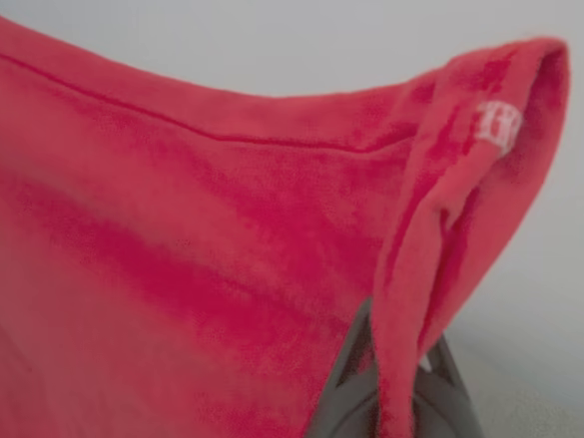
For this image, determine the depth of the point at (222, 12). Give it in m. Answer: roughly 0.55 meters
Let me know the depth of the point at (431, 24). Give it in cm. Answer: roughly 41 centimeters
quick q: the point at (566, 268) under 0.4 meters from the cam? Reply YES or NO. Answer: NO
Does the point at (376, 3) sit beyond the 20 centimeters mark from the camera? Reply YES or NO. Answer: YES
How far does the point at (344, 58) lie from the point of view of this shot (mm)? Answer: roughly 484 millimeters
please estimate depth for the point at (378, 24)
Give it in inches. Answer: roughly 17 inches
